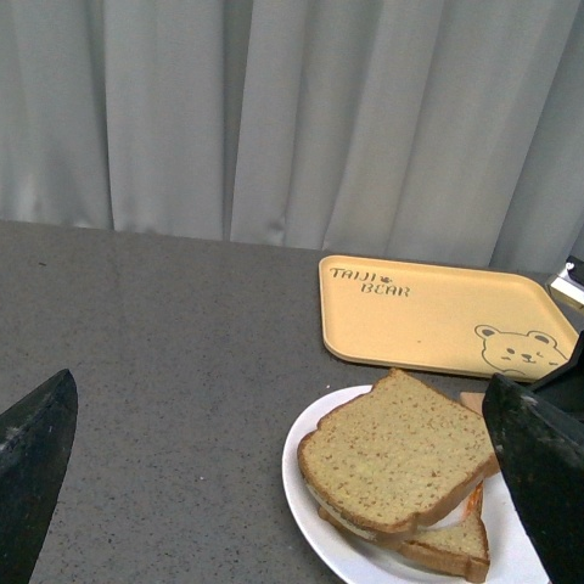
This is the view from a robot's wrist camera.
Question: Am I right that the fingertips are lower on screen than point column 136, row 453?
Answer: No.

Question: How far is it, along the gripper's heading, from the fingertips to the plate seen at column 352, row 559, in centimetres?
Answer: 11.3 centimetres.

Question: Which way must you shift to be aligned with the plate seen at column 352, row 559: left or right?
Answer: Right.

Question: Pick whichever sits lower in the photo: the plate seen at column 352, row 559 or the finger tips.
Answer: The plate seen at column 352, row 559.

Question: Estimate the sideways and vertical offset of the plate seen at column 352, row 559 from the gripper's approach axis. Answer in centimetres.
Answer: Right 7.0 centimetres, down 24.5 centimetres.

